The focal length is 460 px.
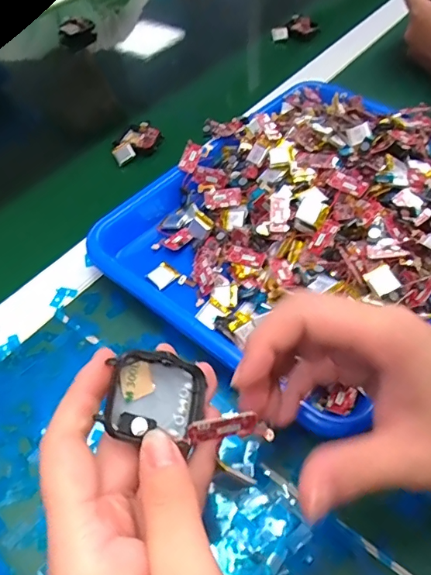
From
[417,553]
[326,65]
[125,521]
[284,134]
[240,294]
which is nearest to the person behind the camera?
[125,521]

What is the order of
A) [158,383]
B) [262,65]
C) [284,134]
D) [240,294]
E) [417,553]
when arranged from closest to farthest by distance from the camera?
[158,383], [417,553], [240,294], [284,134], [262,65]

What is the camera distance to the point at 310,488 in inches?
6.68

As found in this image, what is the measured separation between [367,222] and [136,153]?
0.25 metres

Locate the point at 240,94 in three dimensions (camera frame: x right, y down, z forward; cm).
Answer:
(7.5, -57.4, 137.5)

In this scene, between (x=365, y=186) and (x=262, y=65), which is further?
(x=262, y=65)

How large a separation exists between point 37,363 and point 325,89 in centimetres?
39.5

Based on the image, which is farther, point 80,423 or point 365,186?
point 365,186

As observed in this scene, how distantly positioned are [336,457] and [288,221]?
21.5 cm

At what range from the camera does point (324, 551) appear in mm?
262

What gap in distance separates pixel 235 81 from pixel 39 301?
1.18 meters

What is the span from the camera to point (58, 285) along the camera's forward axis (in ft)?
1.21

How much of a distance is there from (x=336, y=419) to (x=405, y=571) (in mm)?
88

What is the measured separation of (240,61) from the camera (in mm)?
1284

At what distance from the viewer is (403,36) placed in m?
0.58

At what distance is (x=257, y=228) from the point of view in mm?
355

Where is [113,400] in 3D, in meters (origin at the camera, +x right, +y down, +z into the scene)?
(-0.043, 0.047, 0.193)

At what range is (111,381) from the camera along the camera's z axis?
193mm

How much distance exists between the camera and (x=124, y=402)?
196mm

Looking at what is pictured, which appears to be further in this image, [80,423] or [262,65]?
[262,65]

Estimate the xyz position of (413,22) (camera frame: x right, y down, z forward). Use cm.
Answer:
(24.0, -32.2, 56.0)

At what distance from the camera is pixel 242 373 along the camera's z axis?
0.642ft

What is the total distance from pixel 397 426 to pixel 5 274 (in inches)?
19.18
